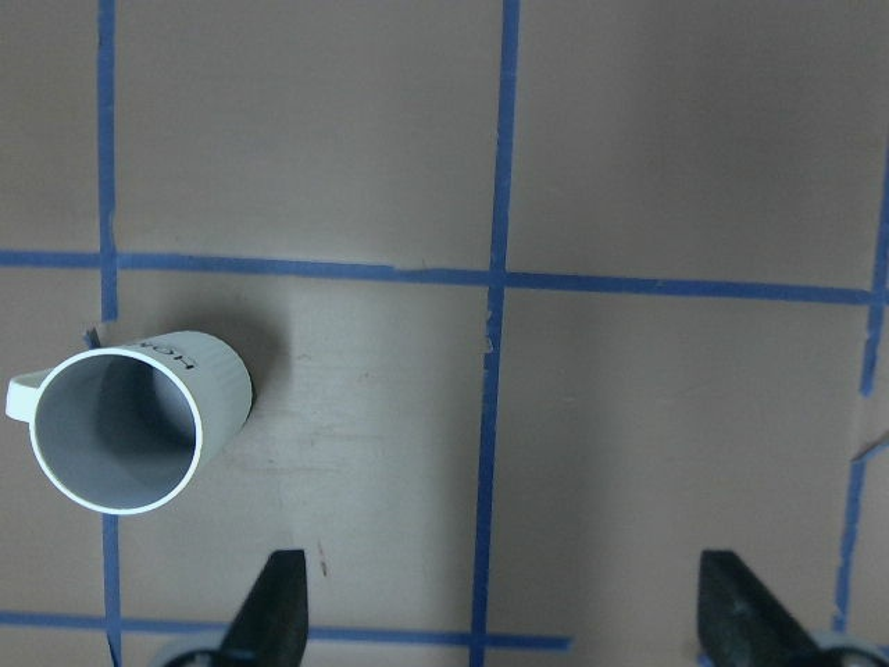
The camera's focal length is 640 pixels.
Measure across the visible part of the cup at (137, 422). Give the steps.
True span ≈ 11.7 cm
Opposite edges: (38, 461), (250, 379)
Span in the image = sqrt((250 - 38)^2 + (461 - 379)^2) = 227 px
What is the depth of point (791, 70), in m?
0.386
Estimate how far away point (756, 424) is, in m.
0.412
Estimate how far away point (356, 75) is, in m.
0.384
